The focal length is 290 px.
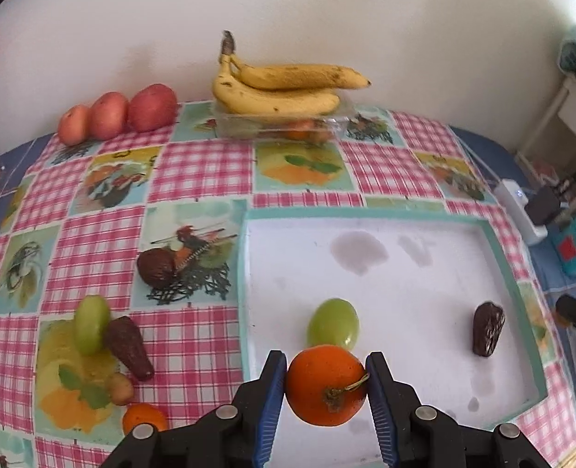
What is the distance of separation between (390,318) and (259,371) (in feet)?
0.406

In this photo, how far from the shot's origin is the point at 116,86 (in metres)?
0.387

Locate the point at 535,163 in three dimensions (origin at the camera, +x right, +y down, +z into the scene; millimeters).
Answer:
(589, -210, 486)

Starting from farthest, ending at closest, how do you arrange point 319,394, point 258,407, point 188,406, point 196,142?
1. point 196,142
2. point 188,406
3. point 319,394
4. point 258,407

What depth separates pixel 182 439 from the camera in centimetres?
6.1

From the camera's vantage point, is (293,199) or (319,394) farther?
(293,199)

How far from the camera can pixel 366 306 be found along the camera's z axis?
0.239 metres

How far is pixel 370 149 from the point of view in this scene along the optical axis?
0.390 m

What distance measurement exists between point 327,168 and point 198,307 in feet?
0.717

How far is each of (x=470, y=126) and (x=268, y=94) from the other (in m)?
0.447

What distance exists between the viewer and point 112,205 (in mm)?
287

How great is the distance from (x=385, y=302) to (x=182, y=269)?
190 mm

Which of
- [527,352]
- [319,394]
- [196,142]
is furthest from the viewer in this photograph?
[196,142]

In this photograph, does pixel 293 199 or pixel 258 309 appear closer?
pixel 258 309

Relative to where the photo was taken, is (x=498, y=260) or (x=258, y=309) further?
(x=498, y=260)

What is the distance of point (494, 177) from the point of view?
1.299 feet

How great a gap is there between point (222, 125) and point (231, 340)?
260 millimetres

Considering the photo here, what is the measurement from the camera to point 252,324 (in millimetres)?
221

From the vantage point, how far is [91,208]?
0.933 ft

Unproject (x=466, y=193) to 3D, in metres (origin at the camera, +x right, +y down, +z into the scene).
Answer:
(0.251, -0.068, 0.347)

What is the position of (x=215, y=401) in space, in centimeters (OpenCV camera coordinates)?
(-5.9, 12.3, 18.4)

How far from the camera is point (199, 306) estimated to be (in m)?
0.230

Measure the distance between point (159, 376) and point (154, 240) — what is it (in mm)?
132
